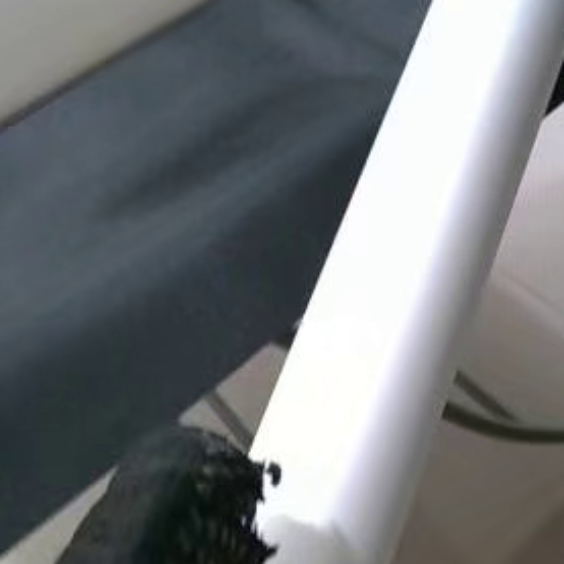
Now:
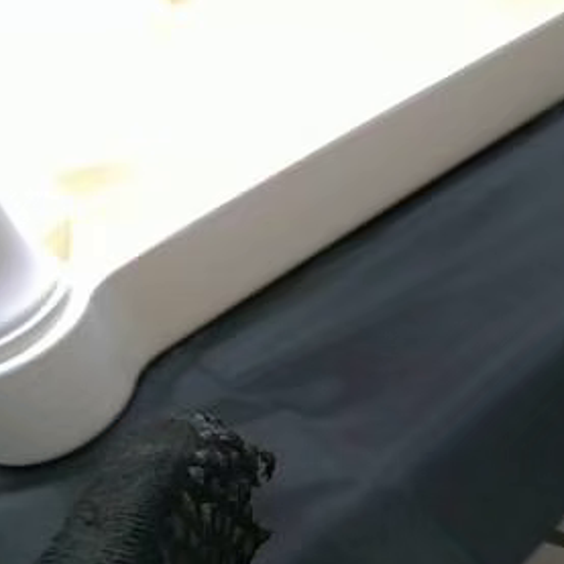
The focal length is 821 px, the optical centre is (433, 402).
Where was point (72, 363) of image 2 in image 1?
out of view
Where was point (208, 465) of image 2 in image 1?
on the gripper
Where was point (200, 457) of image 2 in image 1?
on the gripper
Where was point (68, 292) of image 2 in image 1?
out of view
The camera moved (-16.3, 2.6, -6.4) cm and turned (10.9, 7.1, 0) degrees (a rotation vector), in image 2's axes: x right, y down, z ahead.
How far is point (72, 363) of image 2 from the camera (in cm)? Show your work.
Same point in image 1: out of view, so can't triangulate
Estimated depth ≈ 23.9 cm
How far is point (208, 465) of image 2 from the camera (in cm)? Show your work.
Same point in image 1: it moves with the camera, so can't triangulate
Estimated depth ≈ 8.5 cm
